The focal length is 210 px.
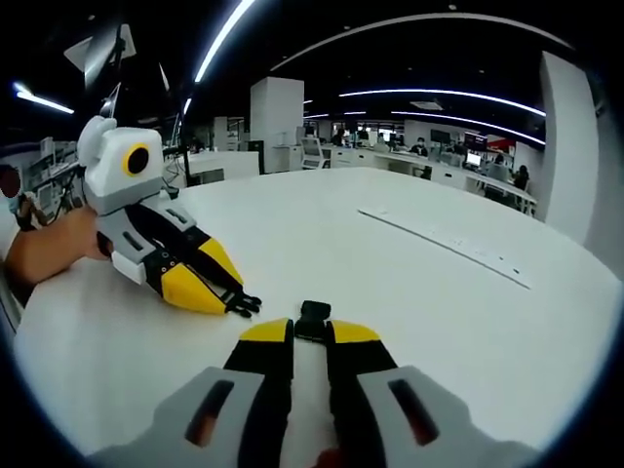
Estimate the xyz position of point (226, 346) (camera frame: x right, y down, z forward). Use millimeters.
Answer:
(-54, 73, 110)

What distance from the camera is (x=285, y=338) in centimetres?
8.7

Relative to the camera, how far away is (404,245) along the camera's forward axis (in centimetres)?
23.8

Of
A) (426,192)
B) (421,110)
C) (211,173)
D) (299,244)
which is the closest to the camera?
(299,244)

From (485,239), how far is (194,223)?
406 mm

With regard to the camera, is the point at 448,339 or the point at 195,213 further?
the point at 195,213

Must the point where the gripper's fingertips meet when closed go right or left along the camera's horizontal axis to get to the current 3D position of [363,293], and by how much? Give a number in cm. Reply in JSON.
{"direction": "right", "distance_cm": 3.1}

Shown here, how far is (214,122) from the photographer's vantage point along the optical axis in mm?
4854

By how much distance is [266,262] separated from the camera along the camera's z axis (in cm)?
20.1

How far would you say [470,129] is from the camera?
12.913ft

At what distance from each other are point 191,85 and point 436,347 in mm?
5809

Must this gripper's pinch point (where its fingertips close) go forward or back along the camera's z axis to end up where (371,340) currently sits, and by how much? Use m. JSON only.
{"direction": "back", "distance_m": 0.044}

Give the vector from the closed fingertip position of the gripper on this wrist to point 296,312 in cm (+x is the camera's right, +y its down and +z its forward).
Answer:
(-2.2, 0.3, 1.5)

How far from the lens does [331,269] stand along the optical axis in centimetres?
19.2

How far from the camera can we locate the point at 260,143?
454.0 cm

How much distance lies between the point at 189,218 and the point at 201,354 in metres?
0.123

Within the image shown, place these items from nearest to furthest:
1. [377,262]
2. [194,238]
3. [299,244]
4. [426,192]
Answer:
1. [194,238]
2. [377,262]
3. [299,244]
4. [426,192]

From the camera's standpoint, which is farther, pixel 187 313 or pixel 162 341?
pixel 187 313

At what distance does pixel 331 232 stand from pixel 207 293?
177 mm

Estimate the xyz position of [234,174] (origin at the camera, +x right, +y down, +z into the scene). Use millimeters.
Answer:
(-779, -597, 1929)

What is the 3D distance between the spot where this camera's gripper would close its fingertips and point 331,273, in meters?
0.063

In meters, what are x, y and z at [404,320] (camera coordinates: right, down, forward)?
(0.068, 0.065, 0.132)

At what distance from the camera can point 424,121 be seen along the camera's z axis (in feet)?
15.424

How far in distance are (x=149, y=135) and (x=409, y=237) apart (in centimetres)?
31.7

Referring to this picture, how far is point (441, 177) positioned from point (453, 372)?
218.7 cm

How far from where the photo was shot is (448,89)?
2.988 meters

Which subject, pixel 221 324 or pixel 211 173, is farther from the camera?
pixel 211 173
